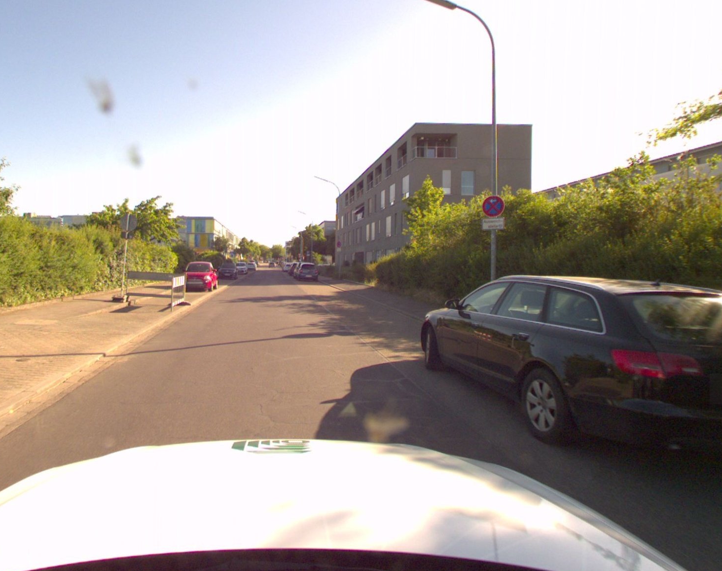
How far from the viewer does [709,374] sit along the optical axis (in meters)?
3.91

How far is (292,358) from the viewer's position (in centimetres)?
760

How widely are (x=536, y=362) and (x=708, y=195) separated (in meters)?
6.75

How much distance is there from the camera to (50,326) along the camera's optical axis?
8.81 m

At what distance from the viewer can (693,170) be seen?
10846 mm

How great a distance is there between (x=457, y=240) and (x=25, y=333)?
1578cm

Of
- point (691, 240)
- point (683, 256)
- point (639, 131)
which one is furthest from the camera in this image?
point (691, 240)

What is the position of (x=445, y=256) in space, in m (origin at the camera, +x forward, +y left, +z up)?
(18.39, -2.86, 1.07)

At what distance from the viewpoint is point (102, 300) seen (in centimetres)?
1436

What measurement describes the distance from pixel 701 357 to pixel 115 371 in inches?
245

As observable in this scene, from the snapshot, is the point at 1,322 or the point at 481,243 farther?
the point at 481,243

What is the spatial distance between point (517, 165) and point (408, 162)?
34.1 ft

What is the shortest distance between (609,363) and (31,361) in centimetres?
693

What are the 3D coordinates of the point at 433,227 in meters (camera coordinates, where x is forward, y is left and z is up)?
(21.09, -2.82, 2.44)

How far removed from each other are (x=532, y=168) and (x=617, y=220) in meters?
42.4

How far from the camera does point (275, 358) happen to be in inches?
297

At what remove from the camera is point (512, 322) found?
531cm

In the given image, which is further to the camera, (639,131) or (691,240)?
(691,240)

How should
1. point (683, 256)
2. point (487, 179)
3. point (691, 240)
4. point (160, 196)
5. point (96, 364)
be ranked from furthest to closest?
point (487, 179) > point (160, 196) > point (691, 240) > point (683, 256) > point (96, 364)

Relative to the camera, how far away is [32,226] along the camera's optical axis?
11895 mm

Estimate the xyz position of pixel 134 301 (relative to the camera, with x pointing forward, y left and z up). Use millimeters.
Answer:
(15282, 7811, -567)

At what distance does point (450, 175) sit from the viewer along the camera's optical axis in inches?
1922
